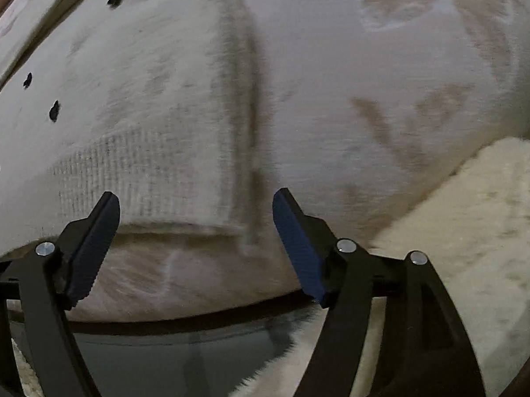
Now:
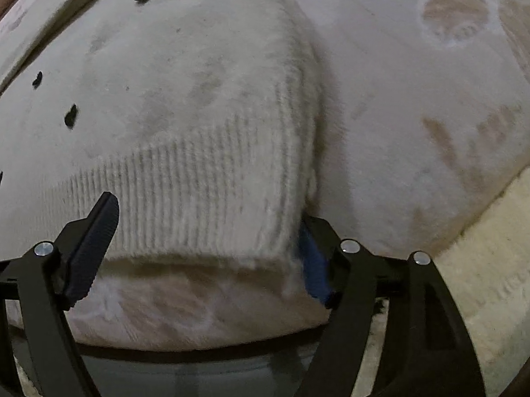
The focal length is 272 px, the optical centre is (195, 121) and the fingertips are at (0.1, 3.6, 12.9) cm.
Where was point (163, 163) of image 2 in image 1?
[124, 147]
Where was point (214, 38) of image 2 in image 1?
[167, 37]
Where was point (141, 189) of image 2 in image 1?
[107, 170]
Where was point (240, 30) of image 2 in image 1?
[187, 29]
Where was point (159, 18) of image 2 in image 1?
[126, 20]
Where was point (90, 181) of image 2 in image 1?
[68, 166]
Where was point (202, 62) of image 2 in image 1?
[156, 59]
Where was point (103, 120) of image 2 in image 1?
[79, 113]
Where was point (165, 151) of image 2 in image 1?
[125, 136]
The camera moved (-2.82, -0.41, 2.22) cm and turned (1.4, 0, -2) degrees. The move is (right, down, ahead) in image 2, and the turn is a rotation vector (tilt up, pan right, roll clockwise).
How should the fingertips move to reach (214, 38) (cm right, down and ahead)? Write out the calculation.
In image 1: (167, 37)
Lens distortion: small
With the camera's turn undone = (167, 37) rotated by (-1.4, 0, 2) degrees = (170, 43)
Parallax in x = 170 − 214 = -44 px
Pixels from centre = 170 − 195 = -25 px
Depth = (focal length × move right − pixels from centre × move ahead) ÷ parallax = (272 × (-2.82) − (-25) × 2.22) ÷ (-44) = (-767.04 − (-55.5)) ÷ (-44) = -711.54 ÷ (-44) = 16.2 cm
Right of the camera ≈ 1.2 cm
Down from the camera ≈ -5.2 cm
Offset = (right, down, depth) − fingertips = (1.2, -5.2, 16.2) − (0.1, 3.6, 12.9) = (1.1, -8.8, 3.3) cm
Between the fingers? no
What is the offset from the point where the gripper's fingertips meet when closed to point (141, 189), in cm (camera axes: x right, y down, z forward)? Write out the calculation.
In image 1: (107, 170)
Lens distortion: too large to triangulate
Depth by eye ≈ 14.2 cm
Right of the camera ≈ -2.9 cm
Down from the camera ≈ 3.7 cm
Offset = (right, down, depth) − fingertips = (-2.9, 3.7, 14.2) − (0.1, 3.6, 12.9) = (-3.0, 0.1, 1.3) cm
Between the fingers? maybe
